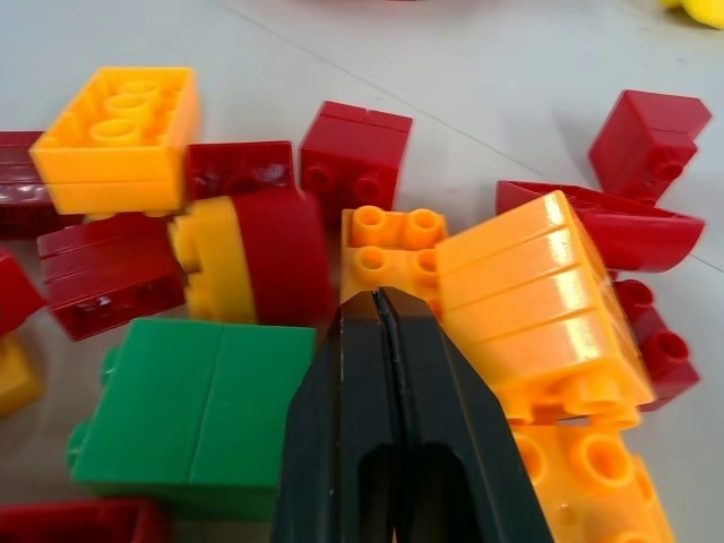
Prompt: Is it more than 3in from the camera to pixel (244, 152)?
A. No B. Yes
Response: B

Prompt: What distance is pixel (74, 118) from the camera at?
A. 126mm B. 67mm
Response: A

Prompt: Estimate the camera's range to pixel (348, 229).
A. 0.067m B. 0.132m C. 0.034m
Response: B

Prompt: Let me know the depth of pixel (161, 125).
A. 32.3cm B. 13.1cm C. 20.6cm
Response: B

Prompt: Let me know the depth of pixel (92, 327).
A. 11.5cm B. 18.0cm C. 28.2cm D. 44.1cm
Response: A

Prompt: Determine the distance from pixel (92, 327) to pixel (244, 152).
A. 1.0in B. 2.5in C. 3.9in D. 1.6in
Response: B

